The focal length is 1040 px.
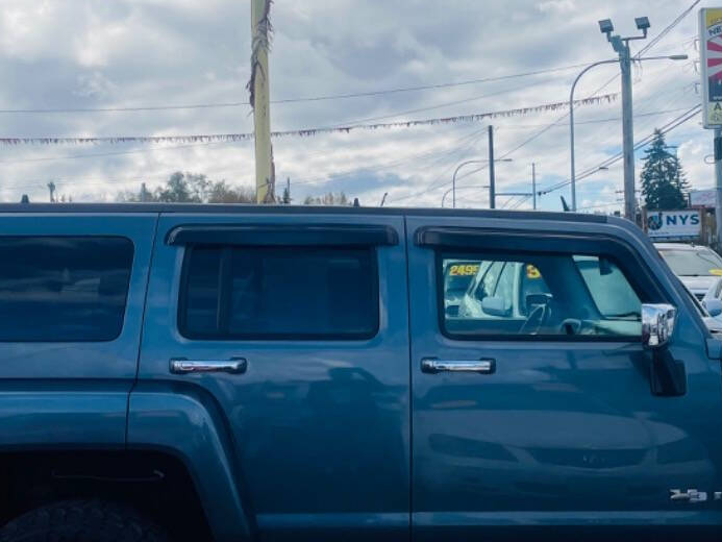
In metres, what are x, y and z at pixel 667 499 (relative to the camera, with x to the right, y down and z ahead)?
(1.18, 0.88, 4.00)

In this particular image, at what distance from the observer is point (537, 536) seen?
399 cm

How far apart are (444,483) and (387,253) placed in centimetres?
91

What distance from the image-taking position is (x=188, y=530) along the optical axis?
4254mm

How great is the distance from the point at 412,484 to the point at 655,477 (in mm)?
942

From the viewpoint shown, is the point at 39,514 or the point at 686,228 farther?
the point at 686,228

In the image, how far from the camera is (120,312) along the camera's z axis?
4.01 m

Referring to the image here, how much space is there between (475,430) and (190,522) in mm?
1214

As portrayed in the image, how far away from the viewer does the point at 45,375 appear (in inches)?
154

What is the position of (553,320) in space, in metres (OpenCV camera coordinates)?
(0.78, 0.20, 4.19)

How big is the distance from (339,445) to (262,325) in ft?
1.80

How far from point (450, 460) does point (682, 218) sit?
192 feet

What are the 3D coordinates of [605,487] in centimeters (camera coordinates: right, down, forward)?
(94, 83, 399)

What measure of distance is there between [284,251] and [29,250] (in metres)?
0.98

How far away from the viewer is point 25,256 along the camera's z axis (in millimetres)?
4071

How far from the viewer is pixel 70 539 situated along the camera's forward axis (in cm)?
382

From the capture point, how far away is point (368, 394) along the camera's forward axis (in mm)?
3947

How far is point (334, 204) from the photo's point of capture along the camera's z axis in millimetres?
4324

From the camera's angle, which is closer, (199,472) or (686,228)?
(199,472)

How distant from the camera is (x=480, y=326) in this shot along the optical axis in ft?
13.6
